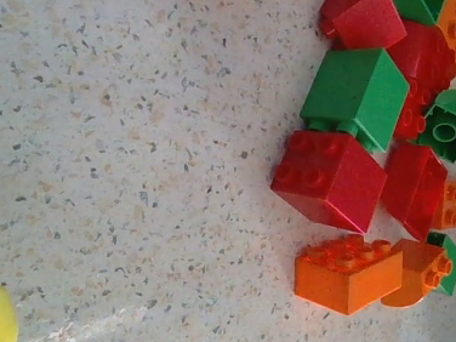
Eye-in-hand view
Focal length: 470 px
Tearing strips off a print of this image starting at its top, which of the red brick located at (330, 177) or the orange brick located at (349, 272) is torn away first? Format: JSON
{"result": "the red brick"}
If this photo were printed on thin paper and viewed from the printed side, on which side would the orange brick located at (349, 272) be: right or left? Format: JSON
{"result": "right"}
